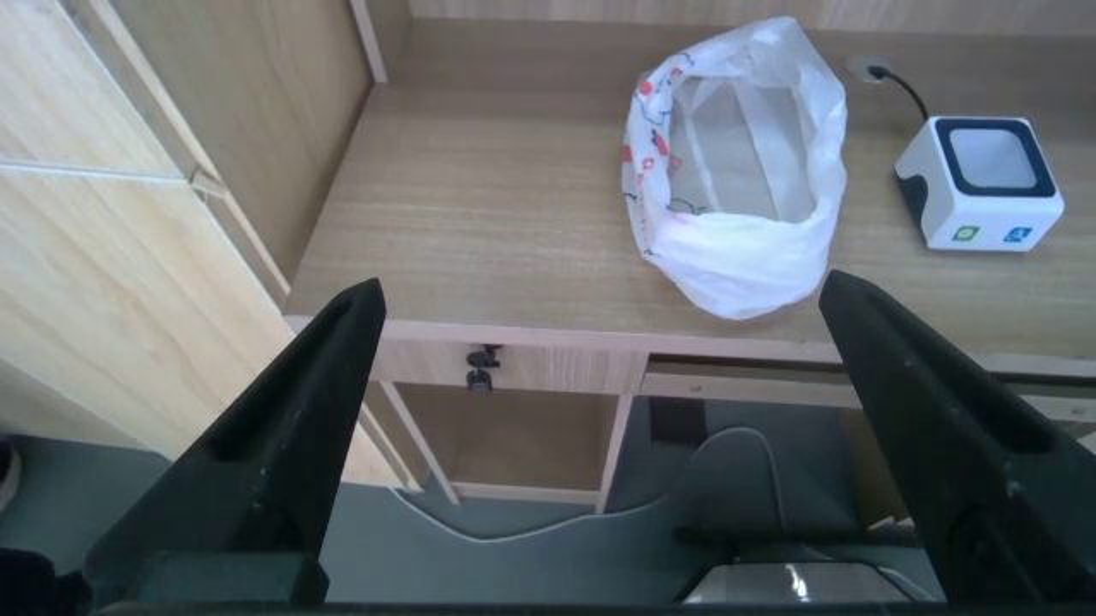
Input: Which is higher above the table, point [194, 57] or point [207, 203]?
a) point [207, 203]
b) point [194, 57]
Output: b
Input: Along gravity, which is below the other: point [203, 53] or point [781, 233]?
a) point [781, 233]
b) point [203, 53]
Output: a
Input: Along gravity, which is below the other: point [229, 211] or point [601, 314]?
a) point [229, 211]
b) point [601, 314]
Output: b
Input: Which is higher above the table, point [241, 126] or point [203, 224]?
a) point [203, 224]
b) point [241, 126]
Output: b
